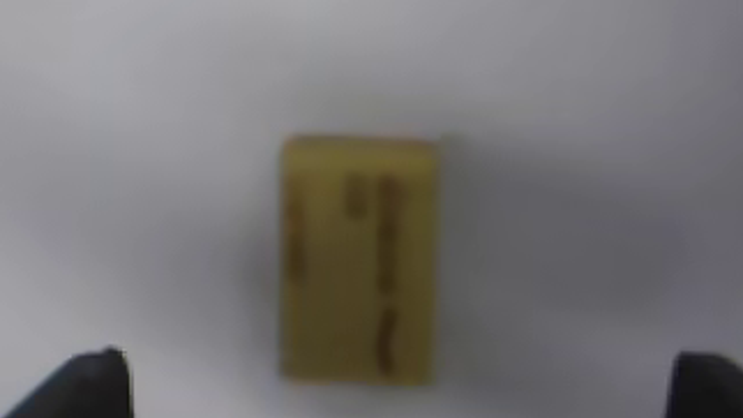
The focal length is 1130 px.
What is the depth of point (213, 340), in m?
0.167
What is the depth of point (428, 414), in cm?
16.7
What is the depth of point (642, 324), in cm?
16.1
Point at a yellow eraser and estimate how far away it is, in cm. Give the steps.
Location: (361, 255)
Edge pixels: (359, 137), (359, 382)
Span in the image = 382 − 137 = 245 px
Real span ≈ 3.3 cm
Depth = focal length × real span ÷ span in the image = 1130 × 3.3 ÷ 245 = 15.2 cm
